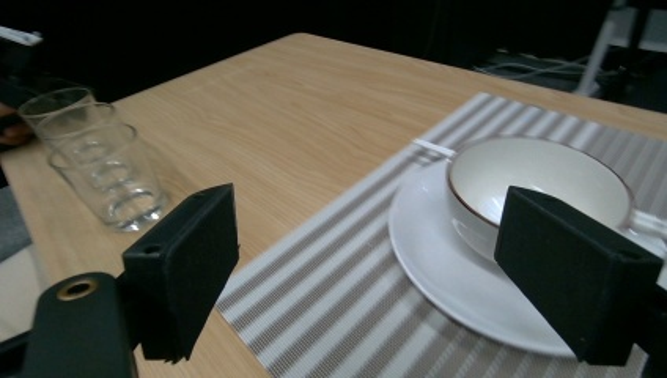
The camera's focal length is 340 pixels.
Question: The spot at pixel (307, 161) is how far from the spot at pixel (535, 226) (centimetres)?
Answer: 33.3 centimetres.

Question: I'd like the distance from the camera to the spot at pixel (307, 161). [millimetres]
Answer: 402 millimetres.

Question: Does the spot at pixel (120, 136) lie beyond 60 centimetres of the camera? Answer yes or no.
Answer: No.

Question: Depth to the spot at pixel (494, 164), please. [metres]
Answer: 0.288 metres.

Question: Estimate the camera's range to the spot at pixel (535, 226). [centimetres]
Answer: 8.1 centimetres.

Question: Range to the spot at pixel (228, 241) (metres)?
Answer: 0.090 metres.

